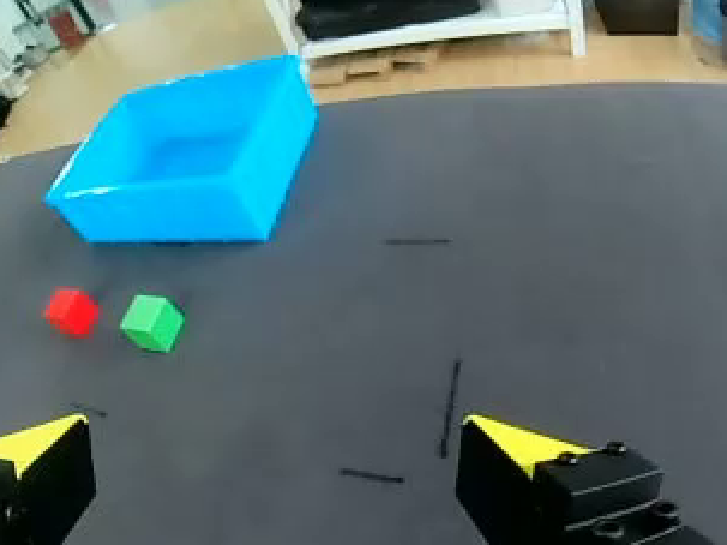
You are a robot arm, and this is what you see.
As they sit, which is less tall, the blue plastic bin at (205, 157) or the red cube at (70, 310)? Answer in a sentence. The one that's less tall is the red cube.
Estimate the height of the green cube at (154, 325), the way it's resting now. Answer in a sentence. In this pose, the height of the green cube at (154, 325) is 2.7 cm.
